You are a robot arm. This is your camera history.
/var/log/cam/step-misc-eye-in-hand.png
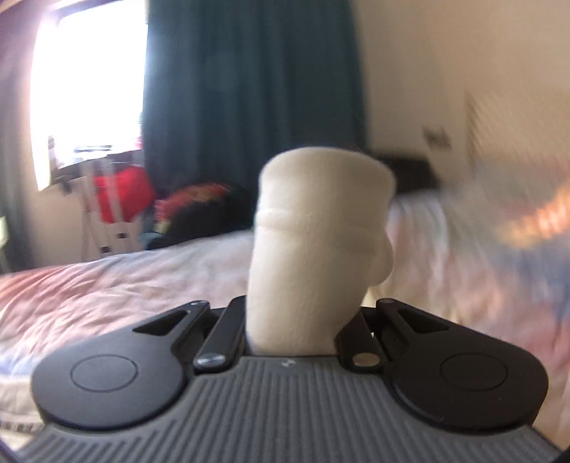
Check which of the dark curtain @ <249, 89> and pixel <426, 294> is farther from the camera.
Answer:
The dark curtain @ <249, 89>.
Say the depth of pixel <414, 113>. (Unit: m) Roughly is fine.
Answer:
Approx. 1.4 metres.
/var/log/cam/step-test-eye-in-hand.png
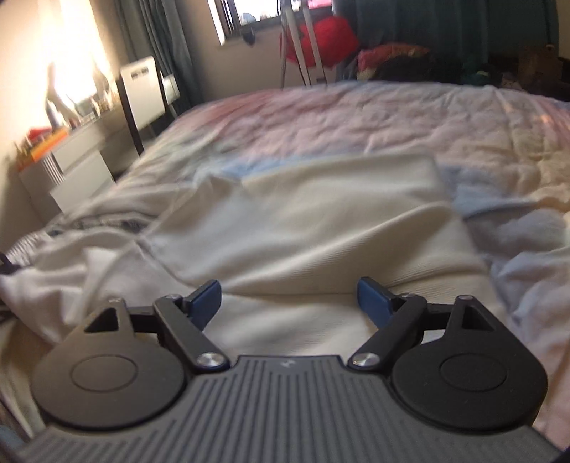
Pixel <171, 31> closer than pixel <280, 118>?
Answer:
No.
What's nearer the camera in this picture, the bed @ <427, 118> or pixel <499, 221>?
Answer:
Pixel <499, 221>.
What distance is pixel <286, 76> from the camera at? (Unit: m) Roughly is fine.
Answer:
Approx. 1.6 metres.
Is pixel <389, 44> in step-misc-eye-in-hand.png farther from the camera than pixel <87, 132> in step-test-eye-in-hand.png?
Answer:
Yes.
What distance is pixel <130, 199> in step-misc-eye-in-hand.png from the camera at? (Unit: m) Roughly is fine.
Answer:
Approx. 1.1 metres.
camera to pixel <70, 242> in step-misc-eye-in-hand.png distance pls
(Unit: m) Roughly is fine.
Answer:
Approx. 1.3 metres.
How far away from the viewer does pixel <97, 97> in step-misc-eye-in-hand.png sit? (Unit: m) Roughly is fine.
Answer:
Approx. 1.3 metres.
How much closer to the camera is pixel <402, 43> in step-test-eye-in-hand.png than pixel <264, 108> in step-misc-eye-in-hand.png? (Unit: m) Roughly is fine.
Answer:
0.4 metres.
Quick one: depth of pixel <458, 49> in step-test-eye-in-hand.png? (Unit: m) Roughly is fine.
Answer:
Approx. 1.1 metres.
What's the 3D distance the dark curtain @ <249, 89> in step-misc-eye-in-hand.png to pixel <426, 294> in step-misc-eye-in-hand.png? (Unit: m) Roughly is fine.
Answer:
Approx. 1.5 metres.
